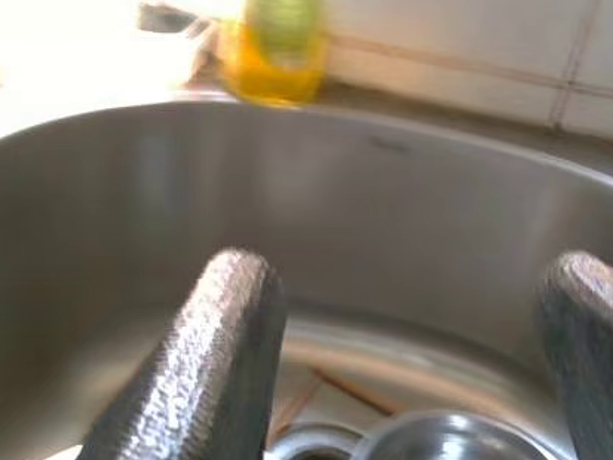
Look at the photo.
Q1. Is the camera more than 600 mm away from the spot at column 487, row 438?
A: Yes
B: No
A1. B: No

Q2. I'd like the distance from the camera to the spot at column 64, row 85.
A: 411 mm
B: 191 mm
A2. A: 411 mm

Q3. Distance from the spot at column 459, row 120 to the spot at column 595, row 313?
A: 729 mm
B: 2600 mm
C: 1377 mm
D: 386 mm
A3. D: 386 mm

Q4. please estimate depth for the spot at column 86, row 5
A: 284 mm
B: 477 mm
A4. B: 477 mm

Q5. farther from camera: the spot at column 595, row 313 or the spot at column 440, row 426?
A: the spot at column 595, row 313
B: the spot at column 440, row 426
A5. B: the spot at column 440, row 426

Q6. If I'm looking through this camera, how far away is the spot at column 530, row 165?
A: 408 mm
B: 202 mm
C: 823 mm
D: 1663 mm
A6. A: 408 mm

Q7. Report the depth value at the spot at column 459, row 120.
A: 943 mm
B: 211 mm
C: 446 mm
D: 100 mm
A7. C: 446 mm

